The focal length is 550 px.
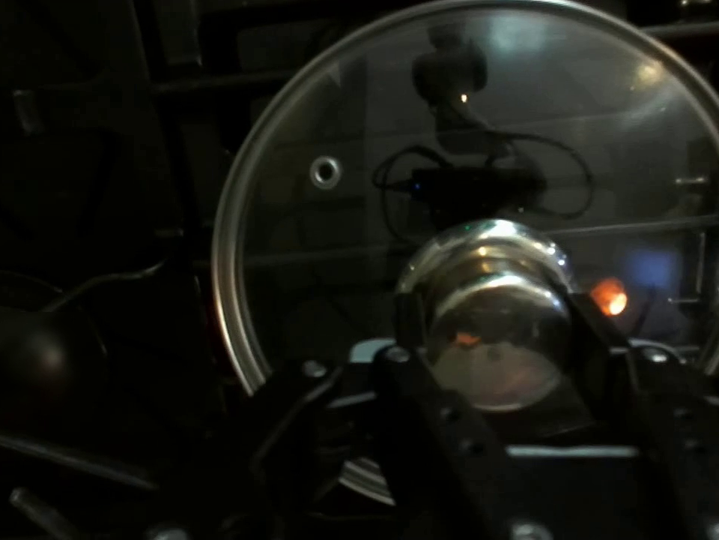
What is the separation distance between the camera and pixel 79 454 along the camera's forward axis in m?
0.254

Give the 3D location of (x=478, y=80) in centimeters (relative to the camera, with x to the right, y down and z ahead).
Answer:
(4.0, -6.3, 18.2)

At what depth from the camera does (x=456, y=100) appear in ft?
0.606

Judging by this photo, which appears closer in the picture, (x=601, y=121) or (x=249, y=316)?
(x=601, y=121)

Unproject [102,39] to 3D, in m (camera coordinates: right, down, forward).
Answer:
(-0.101, -0.091, 0.222)

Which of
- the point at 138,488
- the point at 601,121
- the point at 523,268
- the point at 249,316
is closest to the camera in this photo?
the point at 523,268

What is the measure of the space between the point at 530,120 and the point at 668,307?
8.8cm

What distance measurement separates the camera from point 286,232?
208mm

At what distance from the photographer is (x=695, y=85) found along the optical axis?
172 mm

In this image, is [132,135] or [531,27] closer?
[531,27]

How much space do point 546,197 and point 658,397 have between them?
10.7 centimetres

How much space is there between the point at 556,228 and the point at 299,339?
0.353 ft

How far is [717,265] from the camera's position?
0.625ft

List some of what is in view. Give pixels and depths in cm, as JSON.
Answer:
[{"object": "knob", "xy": [499, 363], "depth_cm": 15.6}]

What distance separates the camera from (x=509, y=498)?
0.240 ft

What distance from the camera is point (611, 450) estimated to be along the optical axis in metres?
0.096

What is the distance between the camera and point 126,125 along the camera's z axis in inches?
9.00

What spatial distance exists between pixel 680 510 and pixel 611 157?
143mm
